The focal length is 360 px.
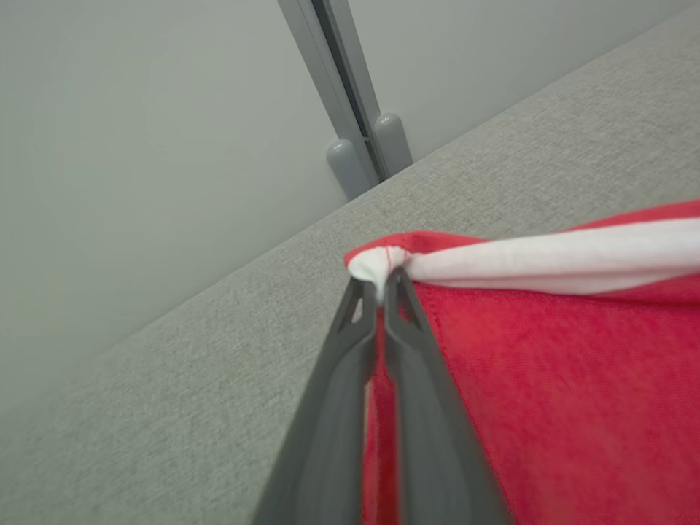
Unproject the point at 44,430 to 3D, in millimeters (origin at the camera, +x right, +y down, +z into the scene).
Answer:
(-155, 85, 193)

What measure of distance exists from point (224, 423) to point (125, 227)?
13.77 inches

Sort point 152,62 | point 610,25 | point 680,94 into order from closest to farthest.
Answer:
point 680,94 < point 152,62 < point 610,25

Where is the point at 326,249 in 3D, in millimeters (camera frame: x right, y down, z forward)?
(-12, -8, 191)

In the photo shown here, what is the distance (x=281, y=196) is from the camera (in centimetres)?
46.3

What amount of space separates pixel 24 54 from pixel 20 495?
0.314m

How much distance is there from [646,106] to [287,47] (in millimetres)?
318

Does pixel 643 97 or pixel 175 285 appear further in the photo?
pixel 175 285

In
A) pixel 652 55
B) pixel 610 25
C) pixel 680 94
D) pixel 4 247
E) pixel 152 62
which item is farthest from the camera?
pixel 610 25

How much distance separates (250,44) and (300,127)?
0.319 ft

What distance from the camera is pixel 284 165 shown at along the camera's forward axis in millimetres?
437

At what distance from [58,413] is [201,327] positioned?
89mm

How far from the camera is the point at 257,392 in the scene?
0.149 m

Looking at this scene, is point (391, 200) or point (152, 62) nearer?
point (391, 200)

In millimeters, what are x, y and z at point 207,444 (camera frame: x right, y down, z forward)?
(-55, 70, 145)

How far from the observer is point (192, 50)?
328 mm

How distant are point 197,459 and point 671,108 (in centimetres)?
26.1

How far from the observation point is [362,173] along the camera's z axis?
0.473 m

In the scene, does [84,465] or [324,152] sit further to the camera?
[324,152]

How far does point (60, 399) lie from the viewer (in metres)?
0.204

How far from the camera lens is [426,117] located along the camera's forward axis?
0.465 m

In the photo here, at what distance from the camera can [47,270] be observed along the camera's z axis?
41.8cm

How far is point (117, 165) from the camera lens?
0.371 m
